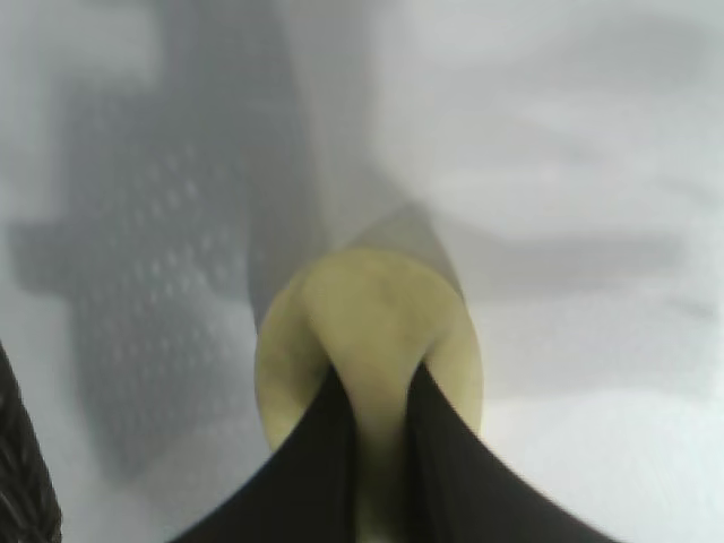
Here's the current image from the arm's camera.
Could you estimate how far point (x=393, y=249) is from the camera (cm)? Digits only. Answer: 12.7
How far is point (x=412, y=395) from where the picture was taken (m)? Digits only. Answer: 0.102
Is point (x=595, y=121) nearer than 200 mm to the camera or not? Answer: yes
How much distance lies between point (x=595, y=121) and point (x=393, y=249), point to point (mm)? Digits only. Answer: 47
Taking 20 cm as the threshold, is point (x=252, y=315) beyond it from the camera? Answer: no
